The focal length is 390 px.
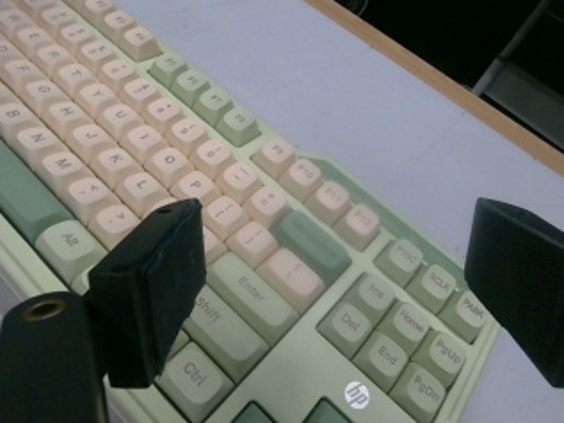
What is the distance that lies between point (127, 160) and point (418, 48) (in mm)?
1690

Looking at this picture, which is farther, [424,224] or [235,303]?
[424,224]

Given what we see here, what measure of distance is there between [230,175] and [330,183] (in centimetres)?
5.0

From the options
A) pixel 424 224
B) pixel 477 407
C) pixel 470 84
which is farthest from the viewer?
pixel 470 84

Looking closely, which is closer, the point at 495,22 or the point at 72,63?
the point at 72,63

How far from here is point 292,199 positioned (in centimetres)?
19.5

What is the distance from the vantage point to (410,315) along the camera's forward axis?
0.162 m

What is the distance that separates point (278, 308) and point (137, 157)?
10.0 cm

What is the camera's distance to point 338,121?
0.995 feet

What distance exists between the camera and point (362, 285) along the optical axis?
0.549 ft

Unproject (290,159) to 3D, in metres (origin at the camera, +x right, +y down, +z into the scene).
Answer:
(0.005, -0.027, 0.203)

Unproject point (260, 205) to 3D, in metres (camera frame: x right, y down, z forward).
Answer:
(-0.010, -0.003, 0.182)

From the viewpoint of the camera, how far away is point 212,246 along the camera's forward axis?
0.542 feet

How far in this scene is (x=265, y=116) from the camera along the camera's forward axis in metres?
0.283

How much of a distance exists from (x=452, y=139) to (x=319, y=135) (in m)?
0.134

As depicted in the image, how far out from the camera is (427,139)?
0.323 metres

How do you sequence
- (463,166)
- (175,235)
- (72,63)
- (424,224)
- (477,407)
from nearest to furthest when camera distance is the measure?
(175,235), (477,407), (72,63), (424,224), (463,166)

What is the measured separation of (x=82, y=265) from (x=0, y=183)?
5.1cm

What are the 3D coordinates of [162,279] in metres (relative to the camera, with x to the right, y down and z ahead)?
(-0.022, 0.013, 0.075)

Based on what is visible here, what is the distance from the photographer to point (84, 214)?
0.163m

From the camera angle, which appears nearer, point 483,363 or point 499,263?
point 499,263

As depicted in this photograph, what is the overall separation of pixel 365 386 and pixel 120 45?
0.749 ft

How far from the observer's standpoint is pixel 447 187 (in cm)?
28.8
